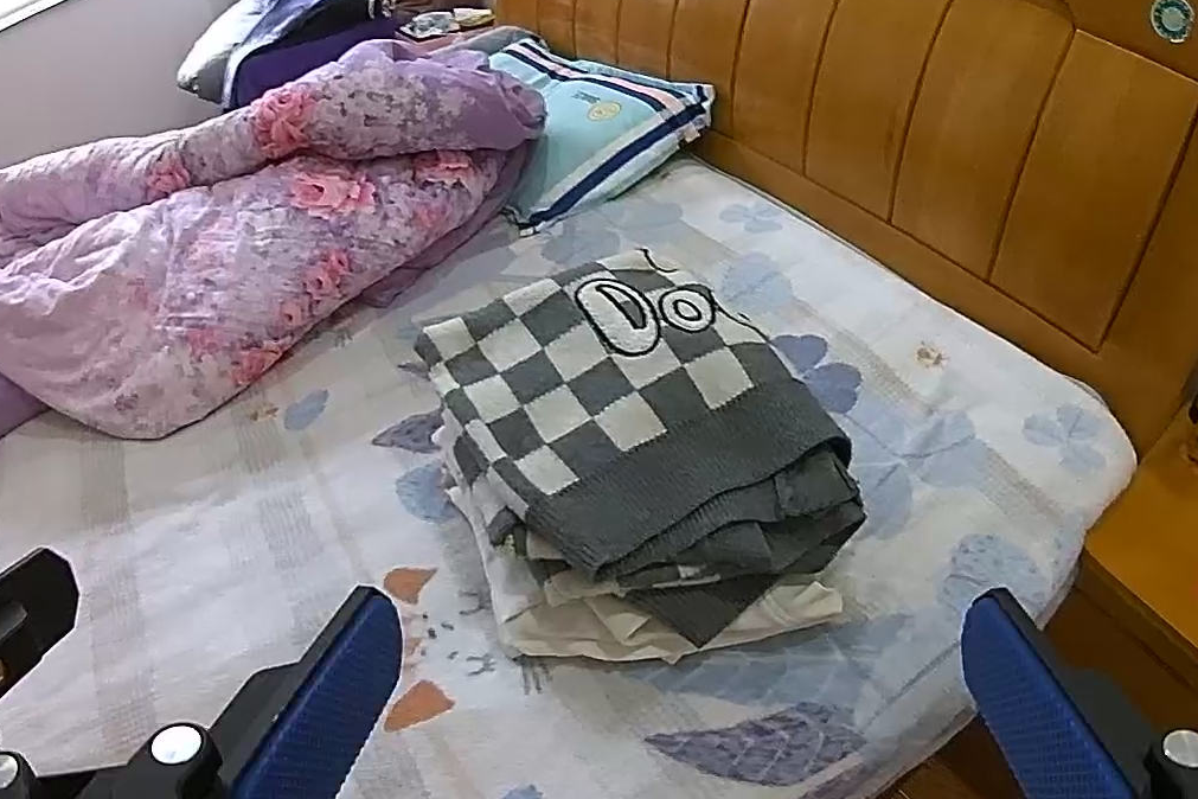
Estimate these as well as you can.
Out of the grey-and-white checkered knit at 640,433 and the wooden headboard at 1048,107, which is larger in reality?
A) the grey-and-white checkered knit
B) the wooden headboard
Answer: B)
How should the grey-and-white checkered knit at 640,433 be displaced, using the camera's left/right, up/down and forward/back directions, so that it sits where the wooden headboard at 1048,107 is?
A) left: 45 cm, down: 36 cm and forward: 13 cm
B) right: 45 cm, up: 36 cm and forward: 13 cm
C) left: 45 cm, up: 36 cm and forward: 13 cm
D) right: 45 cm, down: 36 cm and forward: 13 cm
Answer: B)
